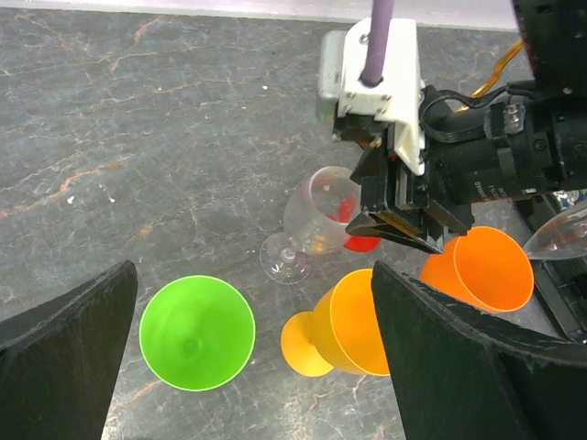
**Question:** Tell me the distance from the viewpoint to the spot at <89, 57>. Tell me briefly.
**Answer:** Somewhere near 54.0 centimeters.

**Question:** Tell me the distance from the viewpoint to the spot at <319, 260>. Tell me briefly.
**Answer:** Somewhere near 51.5 centimeters.

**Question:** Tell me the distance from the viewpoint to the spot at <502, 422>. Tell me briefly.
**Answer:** Somewhere near 7.4 centimeters.

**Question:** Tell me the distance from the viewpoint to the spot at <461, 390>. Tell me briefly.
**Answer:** Somewhere near 8.7 centimeters.

